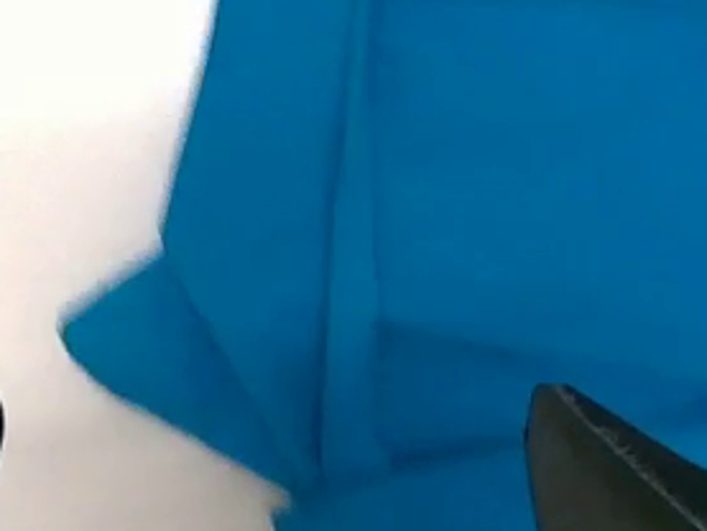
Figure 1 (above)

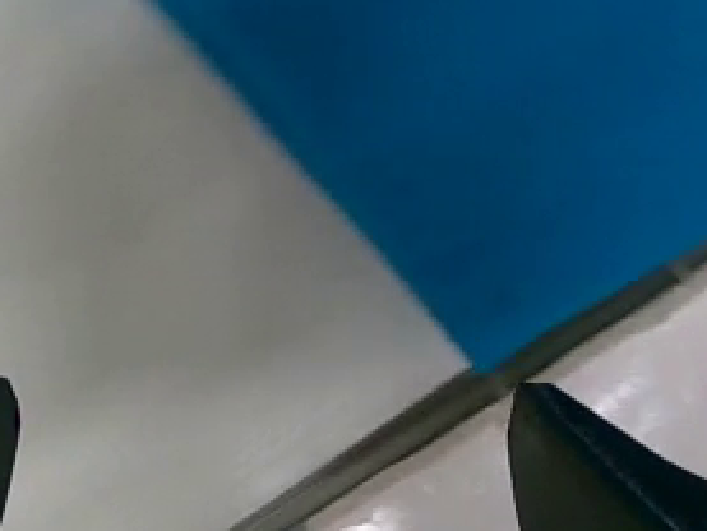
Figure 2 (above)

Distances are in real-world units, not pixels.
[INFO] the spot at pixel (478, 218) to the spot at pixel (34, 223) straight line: 0.09m
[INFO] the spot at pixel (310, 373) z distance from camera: 0.23m
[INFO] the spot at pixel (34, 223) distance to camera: 0.19m
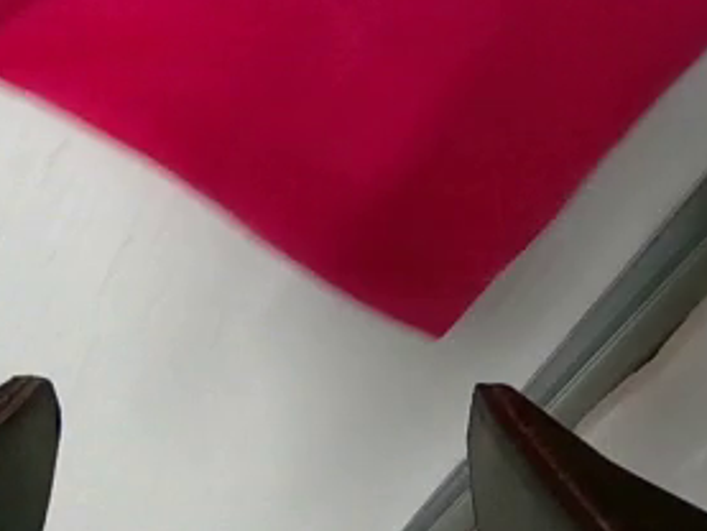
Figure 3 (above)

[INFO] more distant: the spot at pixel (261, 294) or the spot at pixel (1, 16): The spot at pixel (261, 294)
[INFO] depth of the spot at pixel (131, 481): 0.26m
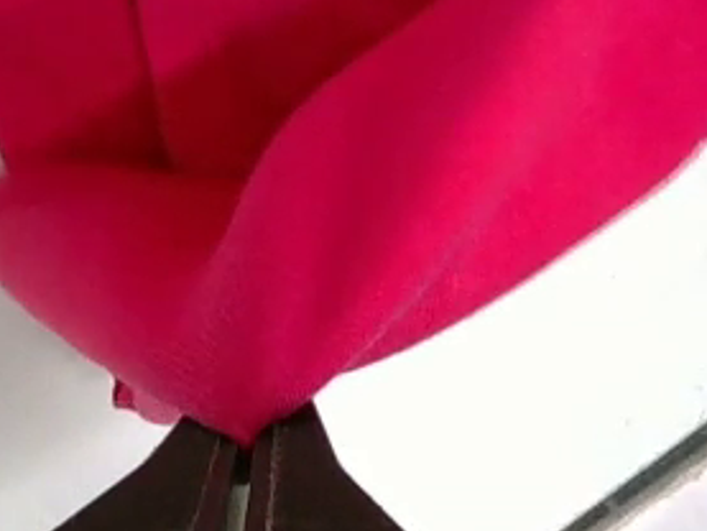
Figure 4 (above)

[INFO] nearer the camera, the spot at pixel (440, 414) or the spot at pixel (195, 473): The spot at pixel (195, 473)
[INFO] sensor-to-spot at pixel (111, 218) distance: 0.21m
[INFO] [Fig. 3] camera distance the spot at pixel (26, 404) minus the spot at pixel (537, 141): -0.06m
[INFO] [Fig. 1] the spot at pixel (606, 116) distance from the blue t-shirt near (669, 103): 0.02m
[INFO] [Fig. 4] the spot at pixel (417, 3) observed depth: 0.27m
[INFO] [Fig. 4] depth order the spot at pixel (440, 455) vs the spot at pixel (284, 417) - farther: The spot at pixel (440, 455)
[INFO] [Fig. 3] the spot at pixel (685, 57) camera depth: 0.17m
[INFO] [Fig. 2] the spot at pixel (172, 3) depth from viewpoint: 0.17m
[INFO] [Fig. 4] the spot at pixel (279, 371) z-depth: 0.13m
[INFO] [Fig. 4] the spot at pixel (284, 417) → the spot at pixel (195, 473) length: 0.02m
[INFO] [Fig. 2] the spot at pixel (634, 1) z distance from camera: 0.18m
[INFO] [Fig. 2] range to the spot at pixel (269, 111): 0.18m
